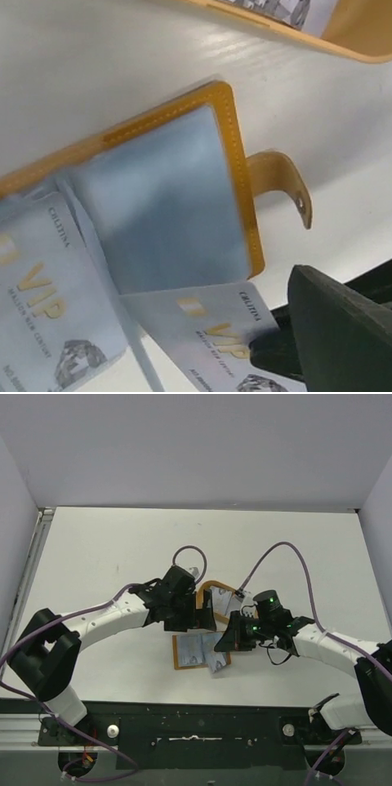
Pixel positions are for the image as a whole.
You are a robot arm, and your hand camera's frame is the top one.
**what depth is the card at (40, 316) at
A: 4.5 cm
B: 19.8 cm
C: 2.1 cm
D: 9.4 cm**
B

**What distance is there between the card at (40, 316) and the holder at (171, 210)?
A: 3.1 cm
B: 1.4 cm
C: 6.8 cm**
C

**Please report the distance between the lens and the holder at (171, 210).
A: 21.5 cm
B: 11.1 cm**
A

